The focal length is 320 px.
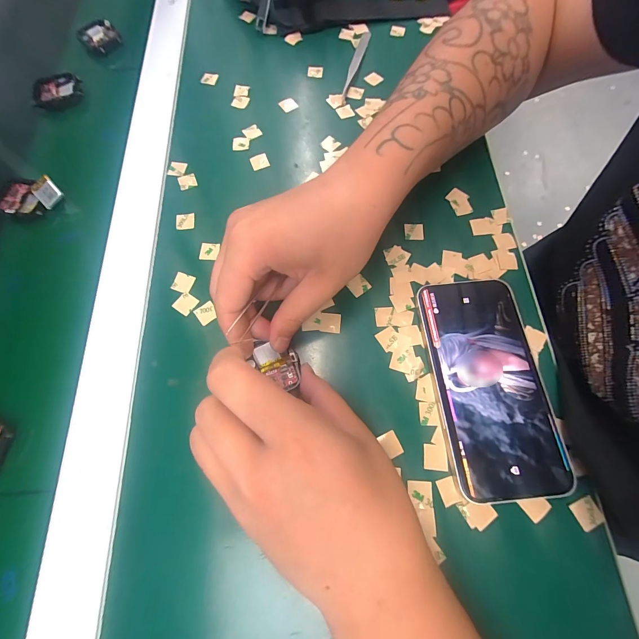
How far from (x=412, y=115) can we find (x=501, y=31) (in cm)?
9.5

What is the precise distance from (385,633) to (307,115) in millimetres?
378

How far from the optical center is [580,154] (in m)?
1.21

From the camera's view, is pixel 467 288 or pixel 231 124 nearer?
pixel 467 288

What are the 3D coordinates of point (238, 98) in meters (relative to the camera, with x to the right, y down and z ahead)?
(-0.082, -0.223, 0.319)

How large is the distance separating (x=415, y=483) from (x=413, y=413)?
0.04 m

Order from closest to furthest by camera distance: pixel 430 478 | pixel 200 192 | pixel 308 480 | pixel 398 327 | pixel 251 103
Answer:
pixel 308 480, pixel 430 478, pixel 398 327, pixel 200 192, pixel 251 103

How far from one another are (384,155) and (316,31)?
279mm

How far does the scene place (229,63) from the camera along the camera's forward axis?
0.33 meters

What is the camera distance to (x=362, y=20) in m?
0.35

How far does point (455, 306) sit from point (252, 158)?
22.0 cm

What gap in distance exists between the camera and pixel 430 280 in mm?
247

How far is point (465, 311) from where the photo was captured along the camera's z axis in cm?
23.0

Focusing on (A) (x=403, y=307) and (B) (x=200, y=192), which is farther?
(B) (x=200, y=192)

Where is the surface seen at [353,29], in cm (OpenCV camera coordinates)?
(3.8, -32.5, 35.3)

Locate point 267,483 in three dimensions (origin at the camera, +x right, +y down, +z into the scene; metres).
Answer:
(-0.022, 0.069, 0.133)

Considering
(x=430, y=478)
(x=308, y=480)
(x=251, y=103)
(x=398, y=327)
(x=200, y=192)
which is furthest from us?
(x=251, y=103)

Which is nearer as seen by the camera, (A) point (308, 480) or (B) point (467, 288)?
(A) point (308, 480)

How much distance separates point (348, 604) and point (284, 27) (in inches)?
19.47

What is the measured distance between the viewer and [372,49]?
1.121ft

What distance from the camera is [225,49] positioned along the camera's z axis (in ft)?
1.13

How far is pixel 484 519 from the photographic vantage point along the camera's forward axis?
0.19 m

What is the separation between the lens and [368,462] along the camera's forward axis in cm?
15.2
